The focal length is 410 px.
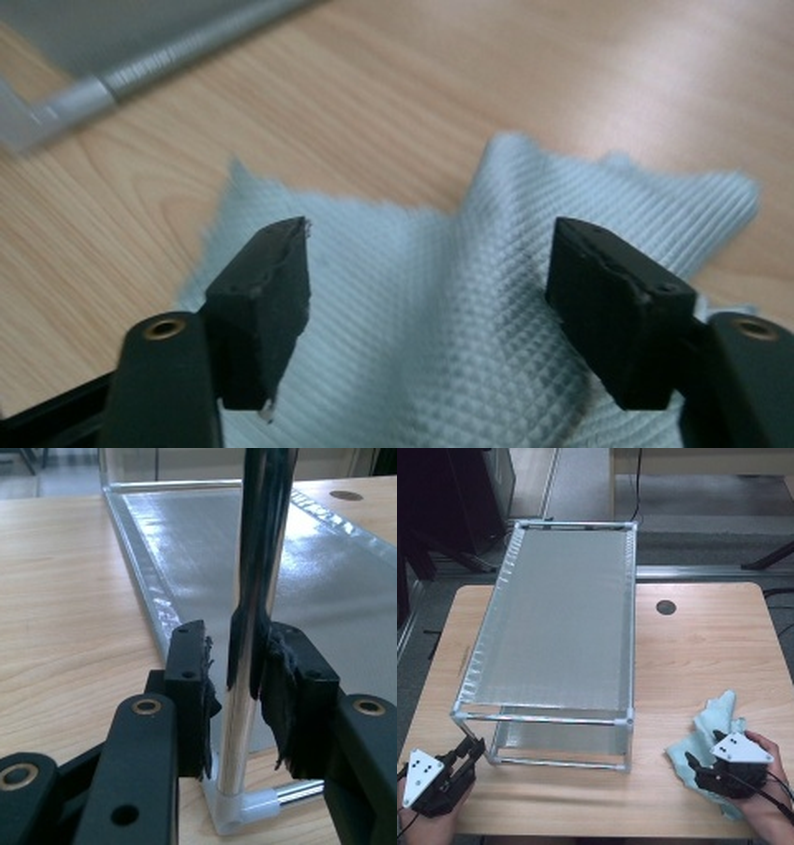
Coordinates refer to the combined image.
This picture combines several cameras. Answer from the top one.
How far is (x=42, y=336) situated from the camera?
0.11 meters

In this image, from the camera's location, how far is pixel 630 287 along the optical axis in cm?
6.8

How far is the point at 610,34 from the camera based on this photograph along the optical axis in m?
0.24

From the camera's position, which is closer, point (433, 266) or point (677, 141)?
point (433, 266)

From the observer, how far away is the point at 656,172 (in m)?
0.18

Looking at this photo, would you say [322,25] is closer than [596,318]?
No

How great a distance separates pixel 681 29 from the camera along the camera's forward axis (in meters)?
0.25

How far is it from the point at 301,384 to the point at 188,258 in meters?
0.05

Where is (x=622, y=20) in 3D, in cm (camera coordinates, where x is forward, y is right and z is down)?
(24.7, 13.8, -12.5)

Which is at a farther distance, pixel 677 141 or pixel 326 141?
pixel 677 141

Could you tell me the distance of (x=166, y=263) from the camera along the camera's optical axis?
4.93 inches

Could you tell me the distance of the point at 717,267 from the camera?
15.4cm

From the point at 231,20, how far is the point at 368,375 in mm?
176

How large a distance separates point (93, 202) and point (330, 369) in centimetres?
9.6

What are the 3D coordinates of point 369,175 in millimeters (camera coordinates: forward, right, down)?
(155, -10, -19)

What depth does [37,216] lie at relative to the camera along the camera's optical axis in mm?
127

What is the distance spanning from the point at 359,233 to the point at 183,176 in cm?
6.6
